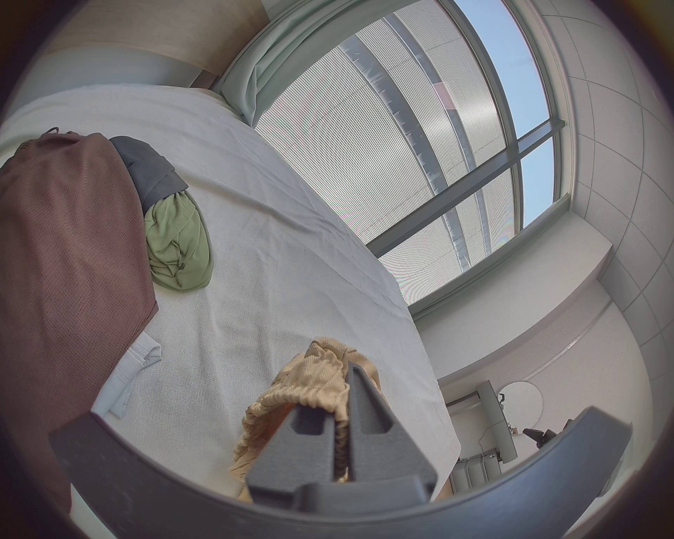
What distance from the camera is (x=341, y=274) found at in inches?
25.13

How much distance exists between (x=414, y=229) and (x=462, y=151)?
0.751m

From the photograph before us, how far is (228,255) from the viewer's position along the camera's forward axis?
0.909 feet

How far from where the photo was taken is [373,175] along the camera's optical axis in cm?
114.6

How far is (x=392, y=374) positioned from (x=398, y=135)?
1.299 m

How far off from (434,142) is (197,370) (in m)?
1.569

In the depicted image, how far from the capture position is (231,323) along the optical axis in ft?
0.720

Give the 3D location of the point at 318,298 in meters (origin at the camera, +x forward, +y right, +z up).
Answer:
(0.430, -0.045, -0.069)

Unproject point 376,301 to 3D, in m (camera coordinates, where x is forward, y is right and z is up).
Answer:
(0.791, 0.176, -0.142)

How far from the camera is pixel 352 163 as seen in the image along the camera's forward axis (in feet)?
3.502

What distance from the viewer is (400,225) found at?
1.449 m

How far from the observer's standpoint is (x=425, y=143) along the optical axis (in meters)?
1.020

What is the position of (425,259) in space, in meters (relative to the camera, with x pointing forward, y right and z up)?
(1.630, 0.848, 0.097)

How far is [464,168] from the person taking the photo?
3.848 feet

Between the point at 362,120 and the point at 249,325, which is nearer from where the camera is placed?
the point at 249,325

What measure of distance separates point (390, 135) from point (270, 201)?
96.9cm

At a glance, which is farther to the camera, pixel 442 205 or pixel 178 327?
pixel 442 205

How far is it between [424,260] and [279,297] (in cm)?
161.4

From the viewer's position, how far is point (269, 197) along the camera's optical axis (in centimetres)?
50.3

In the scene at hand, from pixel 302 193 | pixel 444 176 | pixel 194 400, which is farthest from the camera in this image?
pixel 444 176

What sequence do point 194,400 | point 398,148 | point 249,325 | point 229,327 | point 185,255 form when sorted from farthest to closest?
point 398,148, point 249,325, point 229,327, point 185,255, point 194,400

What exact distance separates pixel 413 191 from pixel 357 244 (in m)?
0.635
